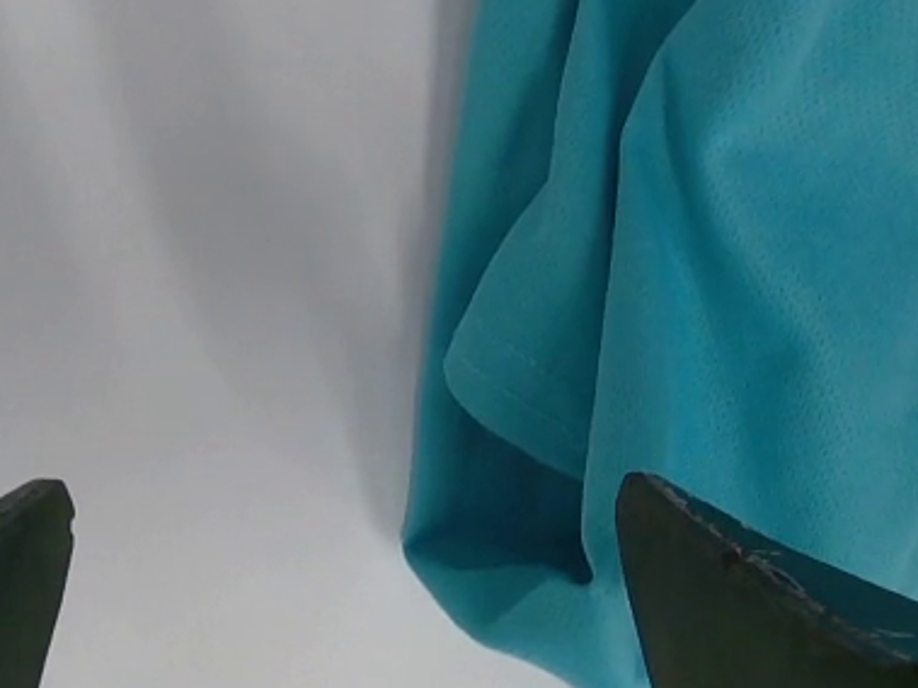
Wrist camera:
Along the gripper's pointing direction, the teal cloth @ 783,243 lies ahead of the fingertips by 0.051 meters.
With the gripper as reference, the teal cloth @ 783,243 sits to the right.
